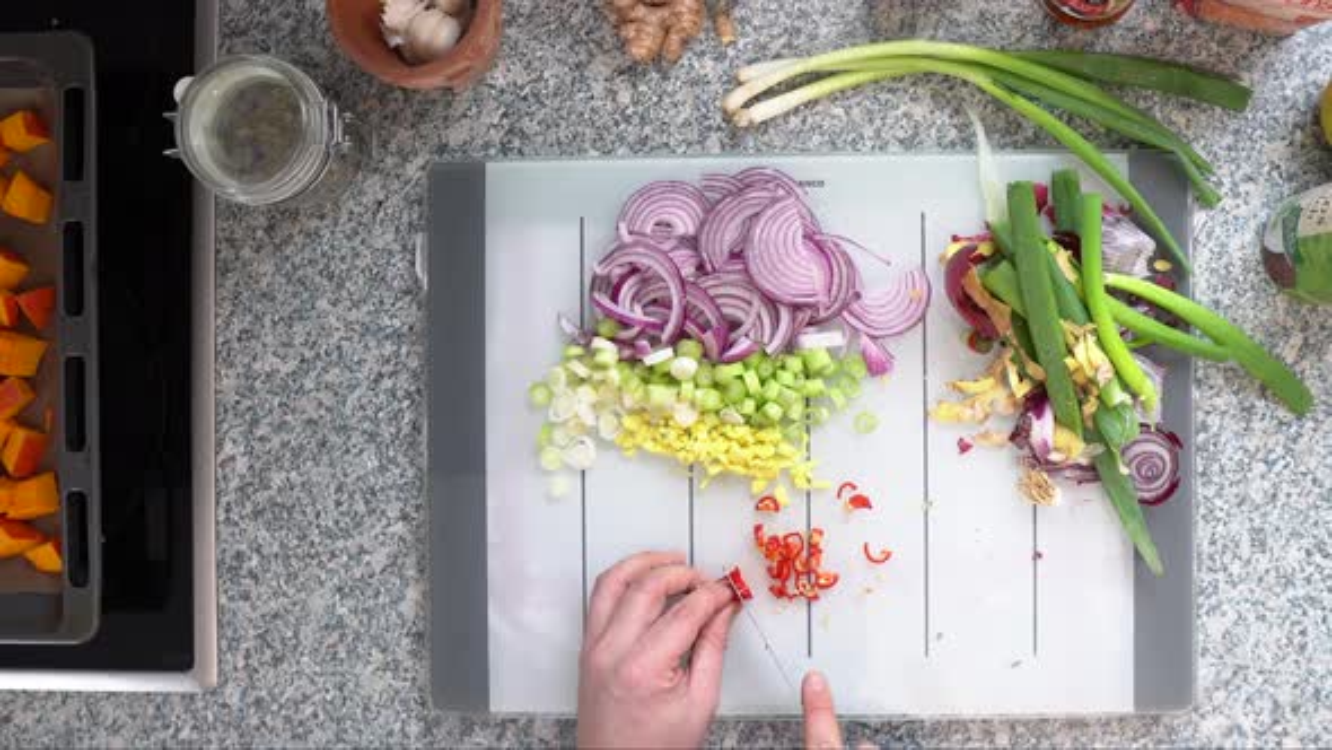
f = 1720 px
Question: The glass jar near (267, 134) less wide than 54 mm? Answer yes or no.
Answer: No

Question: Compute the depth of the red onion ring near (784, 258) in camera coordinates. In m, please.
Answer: 1.095 m

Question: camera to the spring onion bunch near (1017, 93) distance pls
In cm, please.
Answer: 112.5 cm

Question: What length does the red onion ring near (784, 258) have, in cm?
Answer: 6.6 cm

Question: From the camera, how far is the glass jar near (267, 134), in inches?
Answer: 42.6 in

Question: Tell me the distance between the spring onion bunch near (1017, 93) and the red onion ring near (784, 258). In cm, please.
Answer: 19.1 cm

